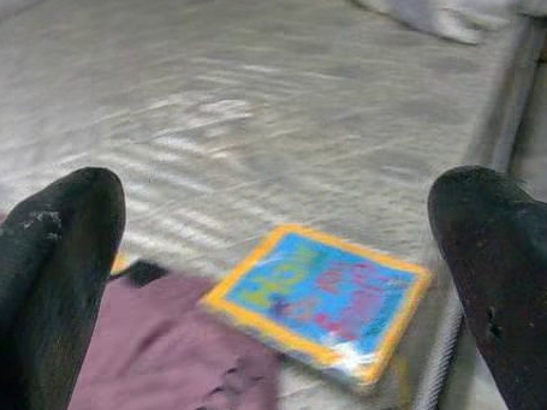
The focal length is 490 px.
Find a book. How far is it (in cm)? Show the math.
Pixel: (332, 302)
Opposite edges: (249, 256), (401, 334)
Span in pixels = √((401 - 249)² + (334 - 256)²) = 171 px
Physical span ≈ 18.3 cm
Distance from the camera = focal length × physical span / span in pixels = 490 × 18.3 / 171 = 52.4 cm
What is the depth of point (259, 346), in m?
0.466
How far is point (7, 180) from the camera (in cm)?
77.6
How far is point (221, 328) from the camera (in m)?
0.483
